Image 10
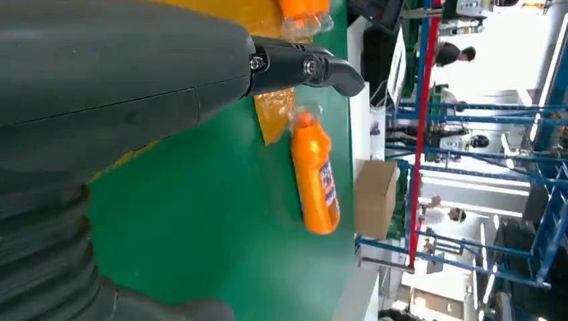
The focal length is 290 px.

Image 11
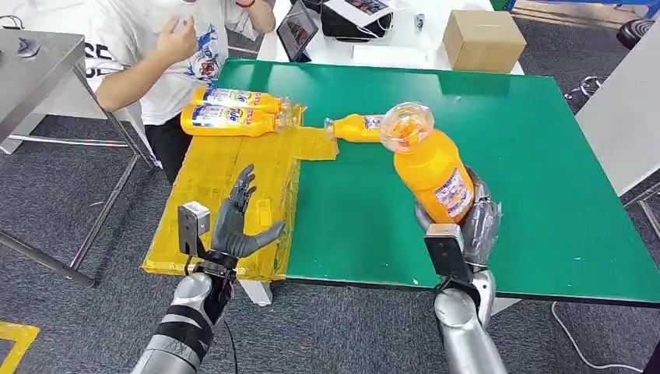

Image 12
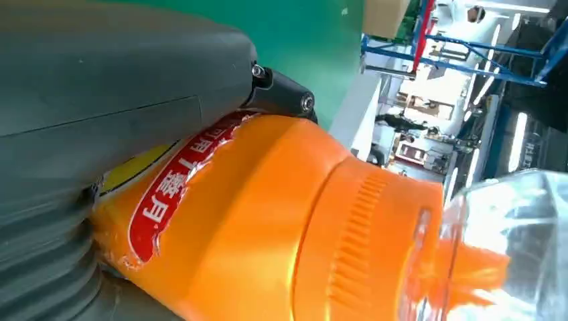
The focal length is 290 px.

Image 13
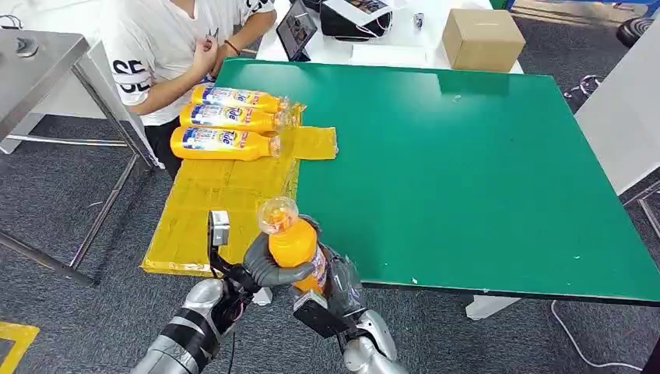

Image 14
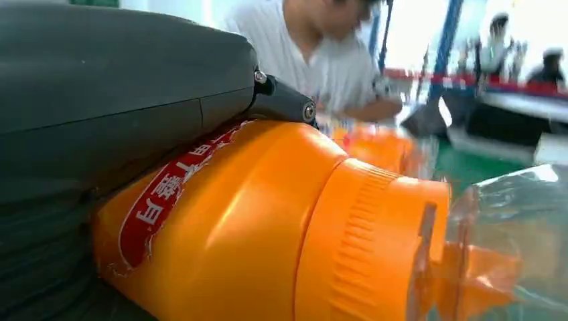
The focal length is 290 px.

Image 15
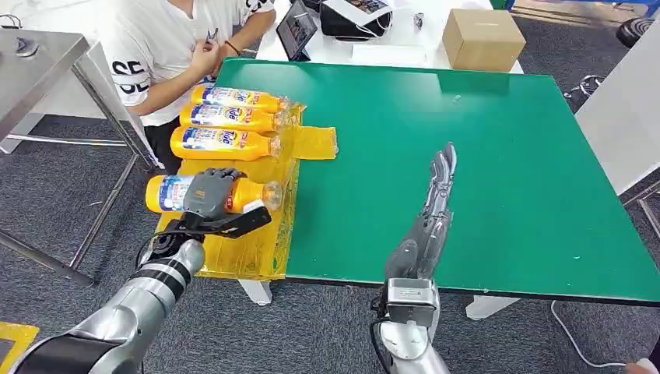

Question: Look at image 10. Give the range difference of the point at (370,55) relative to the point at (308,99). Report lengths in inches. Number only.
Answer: 12.8

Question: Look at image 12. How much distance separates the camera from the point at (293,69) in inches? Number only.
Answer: 23.0

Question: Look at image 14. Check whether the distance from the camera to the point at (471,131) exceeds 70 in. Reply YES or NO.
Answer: NO

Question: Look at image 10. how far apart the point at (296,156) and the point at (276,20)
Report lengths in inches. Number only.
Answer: 9.4

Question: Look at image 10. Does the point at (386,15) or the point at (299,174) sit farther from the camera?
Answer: point at (386,15)

